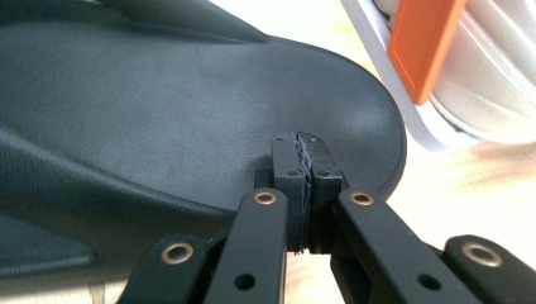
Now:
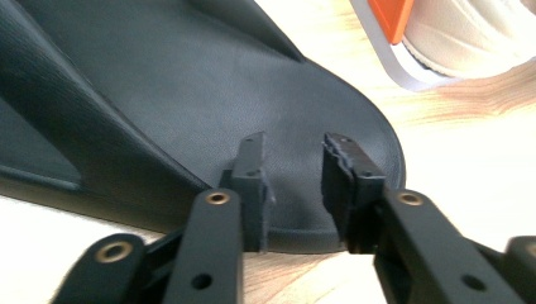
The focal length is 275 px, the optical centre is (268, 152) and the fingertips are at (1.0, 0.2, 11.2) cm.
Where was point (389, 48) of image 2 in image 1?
[414, 109]
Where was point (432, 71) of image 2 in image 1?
[467, 134]
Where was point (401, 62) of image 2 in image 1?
[427, 124]
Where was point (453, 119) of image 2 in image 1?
[488, 182]
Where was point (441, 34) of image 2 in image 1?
[477, 97]
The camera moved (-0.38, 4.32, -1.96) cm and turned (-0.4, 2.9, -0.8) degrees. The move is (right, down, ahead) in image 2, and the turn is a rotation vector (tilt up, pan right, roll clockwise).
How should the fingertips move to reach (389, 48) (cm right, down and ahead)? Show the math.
In image 1: (414, 109)
Lens distortion: small
With the camera's turn undone = (414, 109) rotated by (0.4, -2.9, 0.8) degrees = (397, 110)
Disparity in y = 110 - 48 = 62 px
Pixels from centre = 110 - 152 = -42 px
Depth = (focal length × move down - pixels from centre × move ahead) / disparity = (275 × 4.32 - (-42) × (-1.96)) / 62 = (1188 - 82.32) / 62 = 1105.68 / 62 = 17.8 cm
Right of the camera = (x - centre x) × depth / focal length = (389 - 268) × 17.8 / 275 = 7.8 cm
Down from the camera = (y - centre y) × depth / focal length = (48 - 152) × 17.8 / 275 = -6.7 cm
From the fingertips = (right, down, depth) - fingertips = (7.8, -6.7, 17.8) - (1.0, 0.2, 11.2) = (6.8, -6.9, 6.6) cm
Would closing now pinch that exact spot? no
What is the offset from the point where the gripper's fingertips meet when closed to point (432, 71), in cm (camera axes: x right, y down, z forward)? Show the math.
In image 1: (467, 134)
Lens distortion: small
With the camera's turn undone = (467, 134) rotated by (0.4, -2.9, 0.8) degrees = (447, 135)
Disparity in y = 135 - 71 = 64 px
Pixels from centre = 135 - 152 = -17 px
Depth = (focal length × move down - pixels from centre × move ahead) / disparity = (275 × 4.32 - (-17) × (-1.96)) / 64 = (1188 - 33.32) / 64 = 1154.68 / 64 = 18.0 cm
Right of the camera = (x - centre x) × depth / focal length = (432 - 268) × 18.0 / 275 = 10.7 cm
Down from the camera = (y - centre y) × depth / focal length = (71 - 152) × 18.0 / 275 = -5.3 cm
From the fingertips = (right, down, depth) - fingertips = (10.7, -5.3, 18.0) - (1.0, 0.2, 11.2) = (9.7, -5.5, 6.8) cm
Would closing now pinch that exact spot? no
